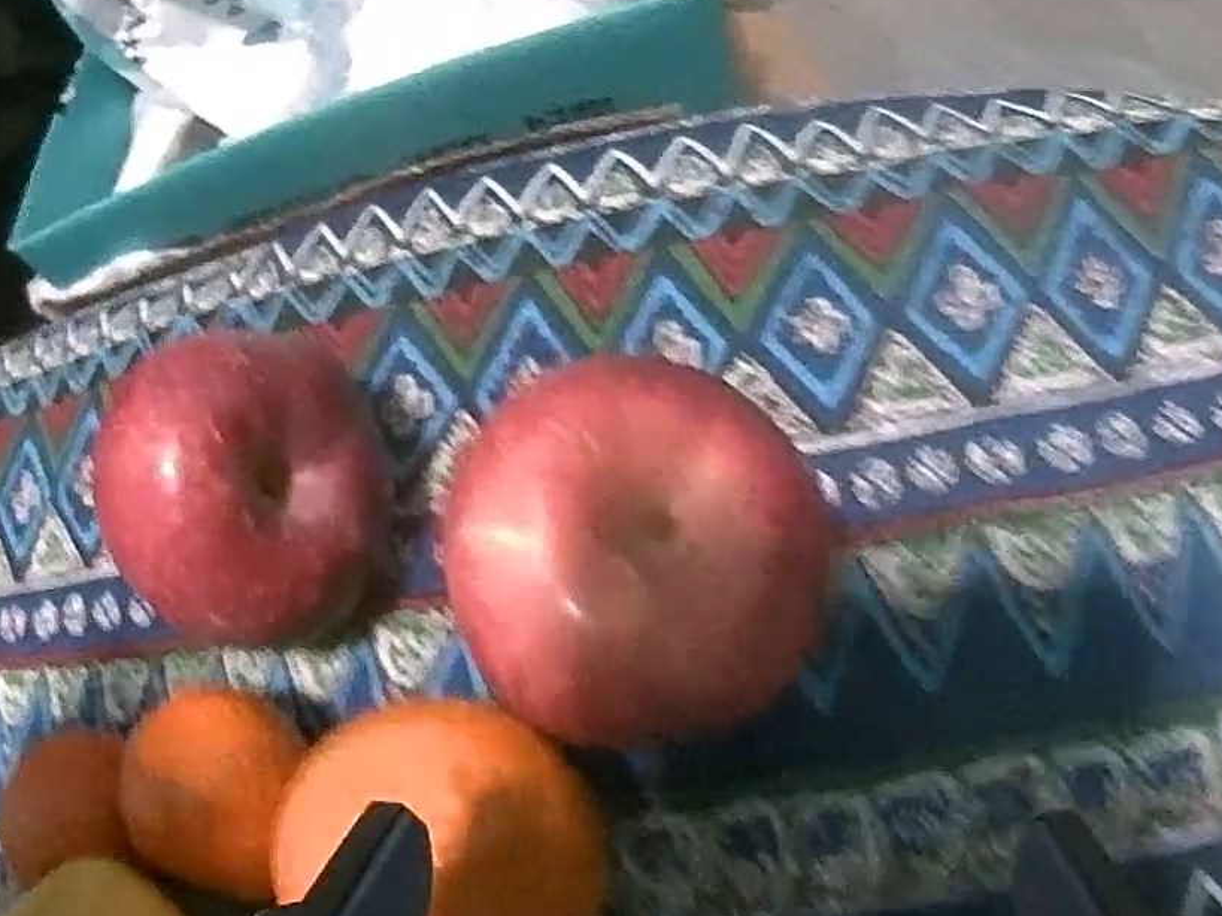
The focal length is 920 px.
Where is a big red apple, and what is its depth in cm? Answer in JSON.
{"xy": [637, 539], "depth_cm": 14.5}
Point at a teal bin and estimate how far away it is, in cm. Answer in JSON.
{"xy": [663, 54], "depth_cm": 32.3}
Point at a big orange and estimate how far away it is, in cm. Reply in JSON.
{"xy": [505, 807], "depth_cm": 14.4}
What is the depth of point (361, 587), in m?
0.193
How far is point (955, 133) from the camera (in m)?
0.213
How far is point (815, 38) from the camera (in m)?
0.822
